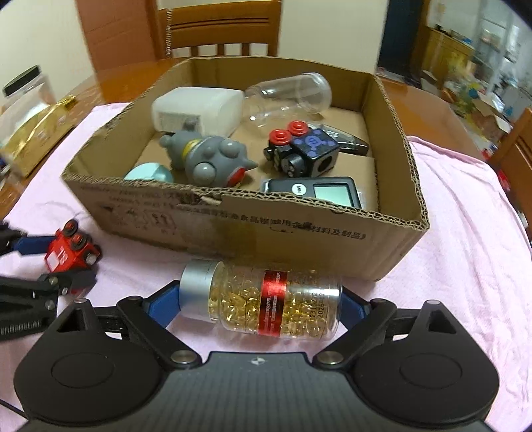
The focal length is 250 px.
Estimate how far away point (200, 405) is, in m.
0.04
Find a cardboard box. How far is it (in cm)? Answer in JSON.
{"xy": [299, 239], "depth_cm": 13.8}
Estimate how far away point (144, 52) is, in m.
1.44
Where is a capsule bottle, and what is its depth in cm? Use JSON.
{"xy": [275, 302], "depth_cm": 12.7}
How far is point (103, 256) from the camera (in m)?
0.19
